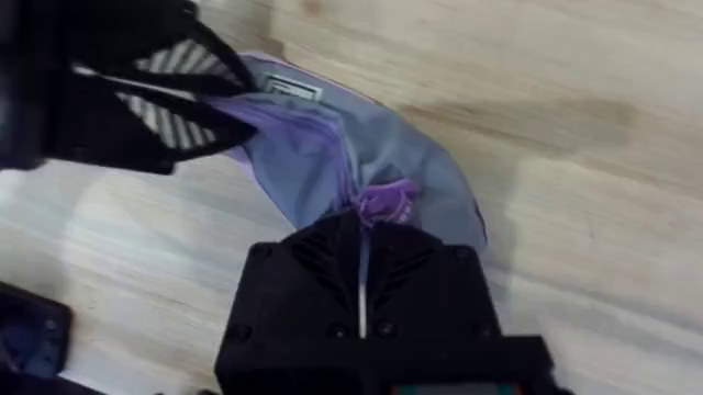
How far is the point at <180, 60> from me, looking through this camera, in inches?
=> Roughly 8.1 in.
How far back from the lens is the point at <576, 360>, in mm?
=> Looks like 298 mm.
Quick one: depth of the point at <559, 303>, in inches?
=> Its depth is about 11.6 in.
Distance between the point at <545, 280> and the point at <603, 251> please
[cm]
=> About 4.4 cm.
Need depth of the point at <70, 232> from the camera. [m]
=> 0.343 m.
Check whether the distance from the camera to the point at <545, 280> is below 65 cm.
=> Yep.
